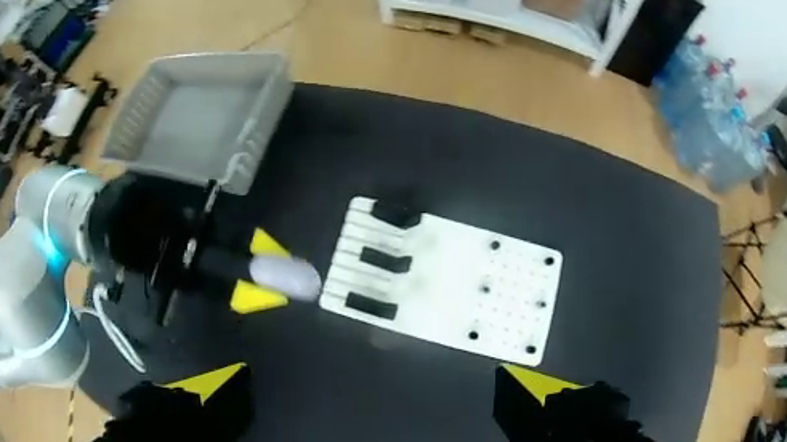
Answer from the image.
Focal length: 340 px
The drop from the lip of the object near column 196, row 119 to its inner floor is 8.0cm.
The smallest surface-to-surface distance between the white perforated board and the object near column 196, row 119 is 14.8cm.
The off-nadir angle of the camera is 19 deg.
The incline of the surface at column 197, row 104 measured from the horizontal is 2 deg.
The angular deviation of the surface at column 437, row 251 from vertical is 90 deg.
